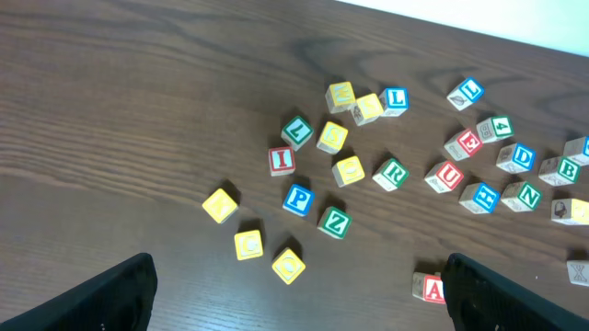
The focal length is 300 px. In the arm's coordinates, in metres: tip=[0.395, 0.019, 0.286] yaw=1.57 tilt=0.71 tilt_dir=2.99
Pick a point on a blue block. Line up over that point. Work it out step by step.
Blue block: pixel (297, 203)
Going straight down, the gripper lands at: (265, 246)
Error right in the image ≈ 0.036 m
Error up in the image ≈ 0.052 m
Image right, in the arm's axes = (cos(yaw), sin(yaw)) = (cos(1.57), sin(1.57)) = (0.001, 1.000)
Image up, in the arm's axes = (-sin(yaw), cos(yaw)) = (-1.000, 0.001)
Move = error right × image right + error up × image up = 0.036 × (0.001, 1.000) + 0.052 × (-1.000, 0.001) = (-0.052, 0.036) m
Target = tip + move = (0.395, 0.019) + (-0.052, 0.036) = (0.343, 0.055) m
Length of the move = √((-0.052)² + 0.036²) = 0.063 m
Lined up before the move (within 0.02 m)? 0.063 ≥ 0.02, so no
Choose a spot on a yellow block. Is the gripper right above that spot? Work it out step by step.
Yellow block: pixel (219, 205)
Going straight down, the gripper lands at: (265, 246)
Error right in the image ≈ -0.057 m
Error up in the image ≈ 0.048 m
Image right, in the arm's axes = (cos(yaw), sin(yaw)) = (cos(1.57), sin(1.57)) = (0.001, 1.000)
Image up, in the arm's axes = (-sin(yaw), cos(yaw)) = (-1.000, 0.001)
Move = error right × image right + error up × image up = -0.057 × (0.001, 1.000) + 0.048 × (-1.000, 0.001) = (-0.048, -0.057) m
Target = tip + move = (0.395, 0.019) + (-0.048, -0.057) = (0.347, -0.038) m
Length of the move = √((-0.048)² + (-0.057)²) = 0.075 m
Lined up (within 0.02 m)? 0.075 ≥ 0.02, so no
